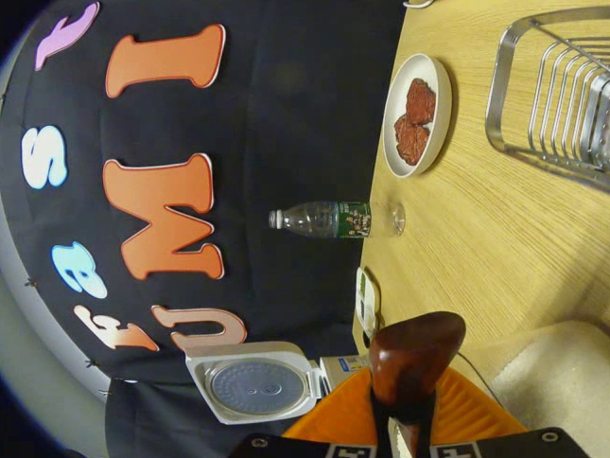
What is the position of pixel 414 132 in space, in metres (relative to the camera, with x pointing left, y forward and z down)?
(-0.147, 0.386, -0.157)

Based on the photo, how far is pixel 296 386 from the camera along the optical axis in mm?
519

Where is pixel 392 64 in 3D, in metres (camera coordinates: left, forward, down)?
(-0.161, 0.552, -0.408)

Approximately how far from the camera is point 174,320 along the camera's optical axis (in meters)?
0.924

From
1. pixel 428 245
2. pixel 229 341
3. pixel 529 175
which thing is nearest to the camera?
pixel 529 175

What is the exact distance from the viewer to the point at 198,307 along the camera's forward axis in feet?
2.950

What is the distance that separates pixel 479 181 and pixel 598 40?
0.200 meters

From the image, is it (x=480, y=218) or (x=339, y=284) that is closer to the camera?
(x=480, y=218)

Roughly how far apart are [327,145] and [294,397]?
0.615 meters

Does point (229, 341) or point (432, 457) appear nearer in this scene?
point (432, 457)

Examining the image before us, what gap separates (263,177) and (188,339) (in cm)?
73.0

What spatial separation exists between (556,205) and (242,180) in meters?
0.633

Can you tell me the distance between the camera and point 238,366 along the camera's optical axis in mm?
476

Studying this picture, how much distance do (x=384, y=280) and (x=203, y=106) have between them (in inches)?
22.90

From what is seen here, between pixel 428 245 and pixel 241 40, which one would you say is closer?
pixel 428 245

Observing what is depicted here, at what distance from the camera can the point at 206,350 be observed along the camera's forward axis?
45.8 centimetres

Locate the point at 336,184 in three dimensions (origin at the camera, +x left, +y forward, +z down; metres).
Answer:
(-0.072, 0.715, -0.121)

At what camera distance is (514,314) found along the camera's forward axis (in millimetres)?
209

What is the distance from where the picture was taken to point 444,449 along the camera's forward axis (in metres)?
0.057

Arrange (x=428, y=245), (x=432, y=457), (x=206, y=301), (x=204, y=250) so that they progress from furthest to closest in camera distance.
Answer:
(x=206, y=301) > (x=204, y=250) > (x=428, y=245) > (x=432, y=457)

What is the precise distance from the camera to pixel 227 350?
0.463 m

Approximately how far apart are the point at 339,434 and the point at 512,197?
0.242 meters

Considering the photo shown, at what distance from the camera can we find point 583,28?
94 millimetres
